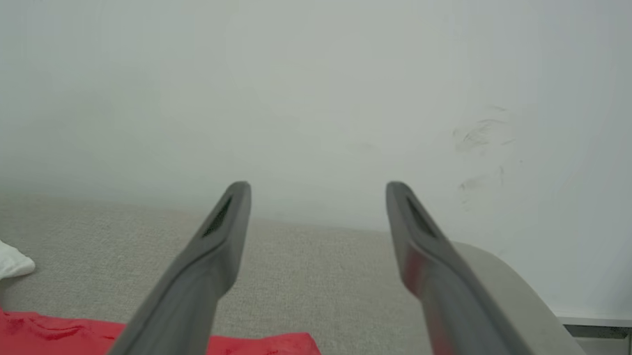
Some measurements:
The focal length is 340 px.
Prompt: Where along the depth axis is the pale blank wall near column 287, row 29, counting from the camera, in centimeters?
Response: Approx. 52.4 cm

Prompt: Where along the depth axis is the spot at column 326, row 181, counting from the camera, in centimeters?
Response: Approx. 62.4 cm

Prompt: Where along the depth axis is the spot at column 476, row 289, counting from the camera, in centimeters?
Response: Approx. 7.2 cm

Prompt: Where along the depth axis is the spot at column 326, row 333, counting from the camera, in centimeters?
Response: Approx. 29.9 cm

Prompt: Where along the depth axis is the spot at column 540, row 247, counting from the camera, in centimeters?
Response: Approx. 68.1 cm

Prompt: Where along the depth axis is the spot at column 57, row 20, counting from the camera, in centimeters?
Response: Approx. 51.8 cm

